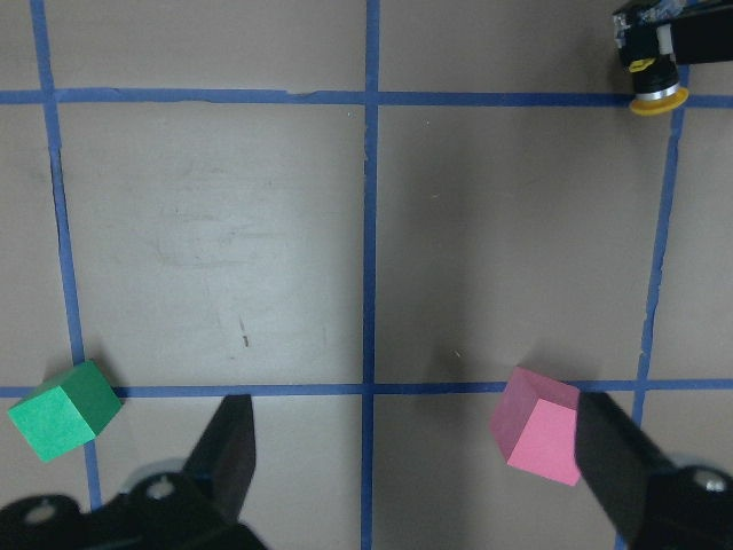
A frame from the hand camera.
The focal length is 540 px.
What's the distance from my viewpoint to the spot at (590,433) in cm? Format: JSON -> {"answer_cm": 13.5}
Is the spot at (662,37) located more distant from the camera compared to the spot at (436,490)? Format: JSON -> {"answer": false}
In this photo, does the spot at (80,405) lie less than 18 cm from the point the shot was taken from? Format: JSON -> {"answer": false}
